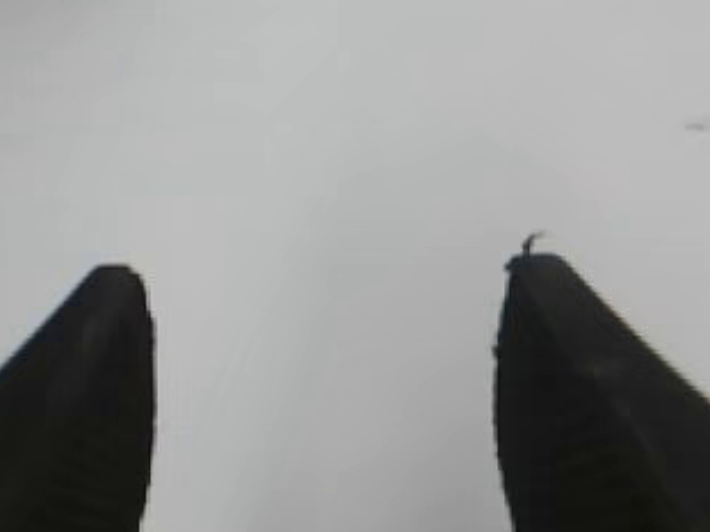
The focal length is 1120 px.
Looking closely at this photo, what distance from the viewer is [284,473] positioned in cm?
36.4

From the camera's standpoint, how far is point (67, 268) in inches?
15.13

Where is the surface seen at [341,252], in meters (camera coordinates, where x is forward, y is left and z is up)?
(0.394, 0.005, 0.005)

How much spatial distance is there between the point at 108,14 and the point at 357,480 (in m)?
0.20

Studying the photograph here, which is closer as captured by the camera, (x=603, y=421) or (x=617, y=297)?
(x=603, y=421)

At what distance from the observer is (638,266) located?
1.316 feet

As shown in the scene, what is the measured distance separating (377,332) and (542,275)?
10.66 inches

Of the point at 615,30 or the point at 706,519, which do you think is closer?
the point at 706,519

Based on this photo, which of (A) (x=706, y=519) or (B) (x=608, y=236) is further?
(B) (x=608, y=236)

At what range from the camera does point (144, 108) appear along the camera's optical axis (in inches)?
16.12

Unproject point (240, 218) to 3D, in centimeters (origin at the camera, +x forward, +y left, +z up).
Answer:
(39.6, 4.0, 1.7)

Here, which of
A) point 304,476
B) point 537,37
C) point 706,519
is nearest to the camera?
point 706,519

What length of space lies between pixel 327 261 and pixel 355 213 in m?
0.02

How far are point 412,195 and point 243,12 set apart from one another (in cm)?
10.1

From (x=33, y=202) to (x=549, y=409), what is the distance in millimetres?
319

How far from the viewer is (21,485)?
7.9 centimetres

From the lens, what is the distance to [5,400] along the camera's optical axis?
0.294 ft

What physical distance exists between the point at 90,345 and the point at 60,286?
294 mm

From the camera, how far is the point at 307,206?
400 millimetres

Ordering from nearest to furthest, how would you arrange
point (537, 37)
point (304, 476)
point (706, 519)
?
point (706, 519) → point (304, 476) → point (537, 37)

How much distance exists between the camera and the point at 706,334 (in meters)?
0.39

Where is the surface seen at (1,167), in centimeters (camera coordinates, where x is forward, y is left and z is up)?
(39.6, 12.6, 3.5)

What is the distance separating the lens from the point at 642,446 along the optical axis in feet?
0.28
